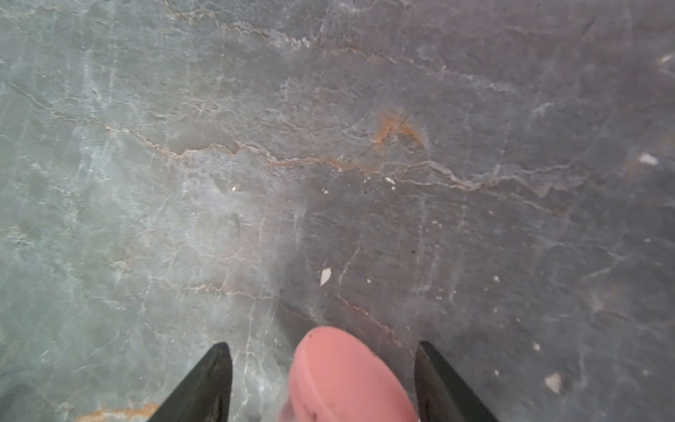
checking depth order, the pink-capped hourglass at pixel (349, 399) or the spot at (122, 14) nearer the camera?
The pink-capped hourglass at pixel (349, 399)

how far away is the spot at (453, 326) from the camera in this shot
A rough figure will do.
About 4 in

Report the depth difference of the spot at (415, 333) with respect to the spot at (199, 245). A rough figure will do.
About -1 in

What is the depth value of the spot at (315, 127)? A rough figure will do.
About 5 in

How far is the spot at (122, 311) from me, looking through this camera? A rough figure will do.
About 6 in

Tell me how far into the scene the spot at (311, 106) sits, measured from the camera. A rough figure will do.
About 5 in

